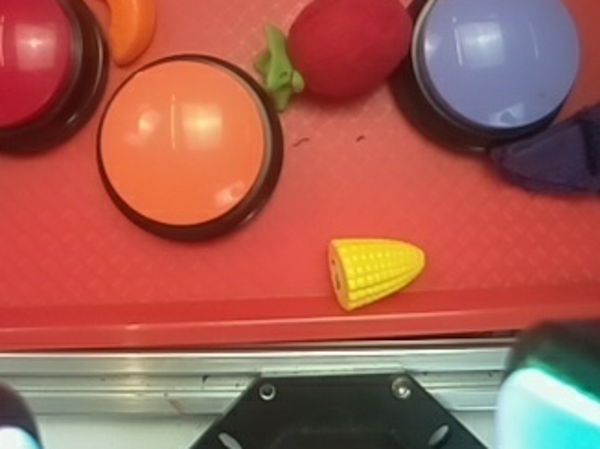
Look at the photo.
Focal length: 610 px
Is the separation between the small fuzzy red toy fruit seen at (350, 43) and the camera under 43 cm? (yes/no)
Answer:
Yes
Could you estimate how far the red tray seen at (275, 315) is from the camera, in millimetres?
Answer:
Approximately 283 mm
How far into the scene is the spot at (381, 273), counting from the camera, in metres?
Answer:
Approximately 0.280 m
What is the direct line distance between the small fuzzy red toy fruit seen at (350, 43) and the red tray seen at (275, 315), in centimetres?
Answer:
Approximately 12.6 cm
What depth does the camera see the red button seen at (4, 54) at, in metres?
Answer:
Approximately 0.255 m
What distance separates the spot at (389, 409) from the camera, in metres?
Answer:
Approximately 0.269 m
